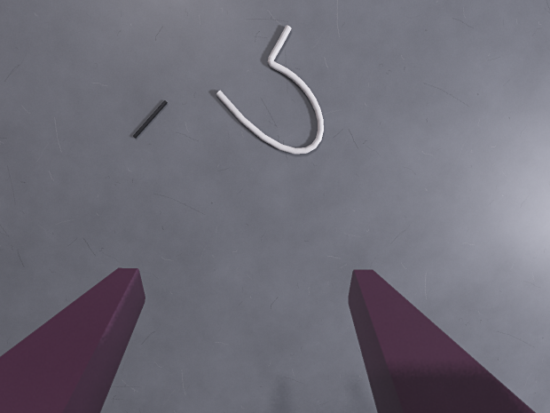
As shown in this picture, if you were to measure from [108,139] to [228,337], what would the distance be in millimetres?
249

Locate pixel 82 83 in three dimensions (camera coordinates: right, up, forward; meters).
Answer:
(-0.190, 0.121, 0.339)

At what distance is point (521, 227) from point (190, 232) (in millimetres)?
371

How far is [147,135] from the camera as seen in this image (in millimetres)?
352

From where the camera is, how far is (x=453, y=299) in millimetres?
406

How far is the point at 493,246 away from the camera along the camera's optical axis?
40.0 centimetres

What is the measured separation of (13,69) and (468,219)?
495 mm

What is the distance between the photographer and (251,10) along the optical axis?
343mm

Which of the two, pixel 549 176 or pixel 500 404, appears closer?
pixel 500 404

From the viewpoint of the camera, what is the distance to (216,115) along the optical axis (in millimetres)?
354

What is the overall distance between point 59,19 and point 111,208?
185mm

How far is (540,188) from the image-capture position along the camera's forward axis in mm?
394

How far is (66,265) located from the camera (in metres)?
0.364

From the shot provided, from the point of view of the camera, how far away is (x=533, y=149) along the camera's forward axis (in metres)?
0.387

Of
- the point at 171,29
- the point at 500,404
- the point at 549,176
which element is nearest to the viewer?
the point at 500,404

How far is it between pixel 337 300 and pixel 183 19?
0.335m

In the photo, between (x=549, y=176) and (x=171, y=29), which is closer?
(x=171, y=29)

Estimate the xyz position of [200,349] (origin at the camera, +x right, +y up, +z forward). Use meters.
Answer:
(-0.086, -0.164, 0.390)

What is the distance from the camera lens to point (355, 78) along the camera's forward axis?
1.182ft

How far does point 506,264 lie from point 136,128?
0.436m

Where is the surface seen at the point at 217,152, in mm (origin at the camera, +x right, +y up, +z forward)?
(-60, 56, 360)

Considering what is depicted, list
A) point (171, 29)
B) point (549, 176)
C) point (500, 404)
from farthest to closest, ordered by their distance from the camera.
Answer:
point (549, 176) > point (171, 29) > point (500, 404)
